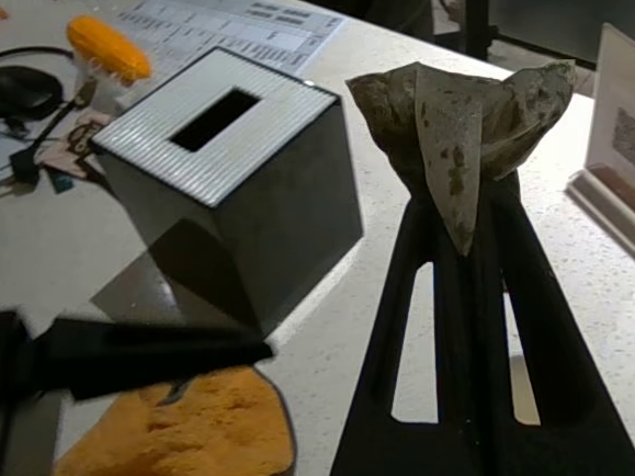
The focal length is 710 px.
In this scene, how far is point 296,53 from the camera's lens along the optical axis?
830 mm

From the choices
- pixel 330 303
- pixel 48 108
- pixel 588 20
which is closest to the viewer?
pixel 330 303

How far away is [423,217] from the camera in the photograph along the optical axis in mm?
116

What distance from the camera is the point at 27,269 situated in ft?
2.205

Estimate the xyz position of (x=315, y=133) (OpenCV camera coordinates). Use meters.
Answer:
(0.000, -0.075, 0.507)

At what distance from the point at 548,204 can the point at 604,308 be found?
118 mm

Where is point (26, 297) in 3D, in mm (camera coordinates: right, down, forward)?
(-250, 52, 648)

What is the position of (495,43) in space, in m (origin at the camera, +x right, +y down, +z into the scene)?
(0.546, -0.596, 2.101)

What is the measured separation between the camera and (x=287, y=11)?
89.2 centimetres

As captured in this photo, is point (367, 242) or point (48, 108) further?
point (48, 108)

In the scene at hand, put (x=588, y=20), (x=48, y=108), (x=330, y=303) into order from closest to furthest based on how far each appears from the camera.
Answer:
1. (x=330, y=303)
2. (x=48, y=108)
3. (x=588, y=20)

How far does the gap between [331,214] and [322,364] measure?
118mm

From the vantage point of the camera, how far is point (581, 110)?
67.7 centimetres

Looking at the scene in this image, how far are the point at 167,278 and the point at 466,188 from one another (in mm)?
554

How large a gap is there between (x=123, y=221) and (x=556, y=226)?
15.87 inches

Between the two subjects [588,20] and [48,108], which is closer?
[48,108]

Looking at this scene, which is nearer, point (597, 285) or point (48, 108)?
point (597, 285)

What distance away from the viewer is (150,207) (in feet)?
1.770

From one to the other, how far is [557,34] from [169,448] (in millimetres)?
1806

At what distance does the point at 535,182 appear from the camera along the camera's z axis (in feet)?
2.060

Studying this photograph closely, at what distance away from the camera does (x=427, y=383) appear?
50.6 cm

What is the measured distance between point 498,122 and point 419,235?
0.92 inches

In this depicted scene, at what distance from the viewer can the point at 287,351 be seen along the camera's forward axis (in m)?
0.565
